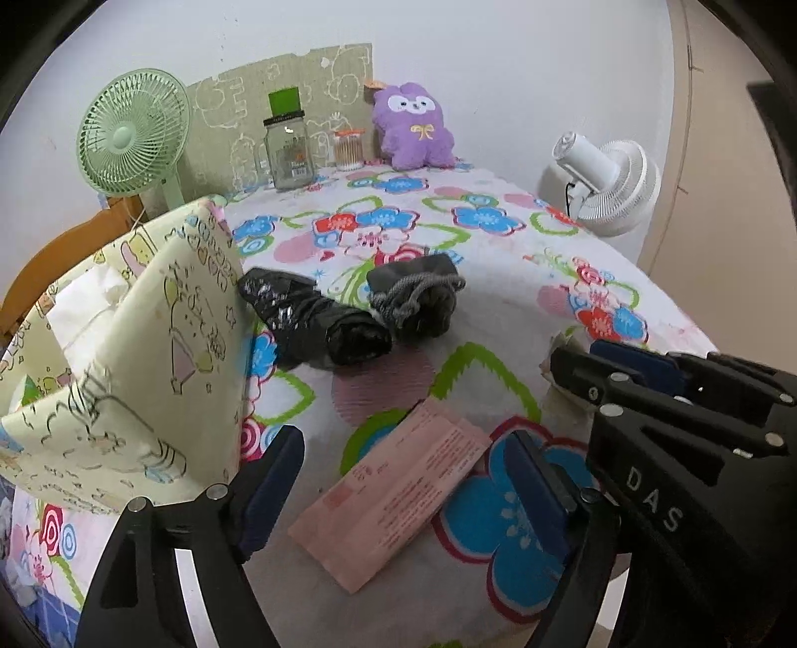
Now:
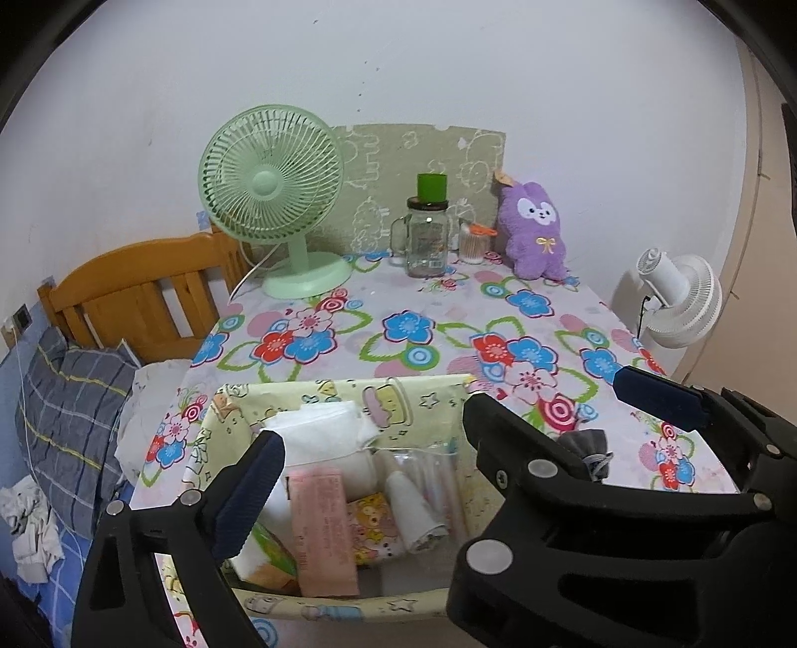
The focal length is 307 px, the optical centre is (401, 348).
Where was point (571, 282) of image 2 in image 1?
[462, 167]
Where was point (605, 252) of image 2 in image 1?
[515, 147]
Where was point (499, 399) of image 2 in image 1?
[323, 260]
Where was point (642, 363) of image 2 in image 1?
[545, 217]
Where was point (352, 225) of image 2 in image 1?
[230, 164]
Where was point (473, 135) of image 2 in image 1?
[337, 52]
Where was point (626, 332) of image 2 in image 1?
[526, 196]
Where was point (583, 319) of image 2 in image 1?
[468, 189]
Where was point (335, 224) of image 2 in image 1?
[214, 168]
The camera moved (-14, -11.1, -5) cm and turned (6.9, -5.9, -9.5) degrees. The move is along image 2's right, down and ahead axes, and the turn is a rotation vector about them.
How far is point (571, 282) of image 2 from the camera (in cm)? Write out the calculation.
Match in image 1: (462, 167)
Lens distortion: too large to triangulate
Estimated depth: about 55.8 cm
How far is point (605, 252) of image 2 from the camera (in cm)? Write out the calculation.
Match in image 1: (515, 147)
Lens distortion: too large to triangulate
Estimated depth: about 68.7 cm
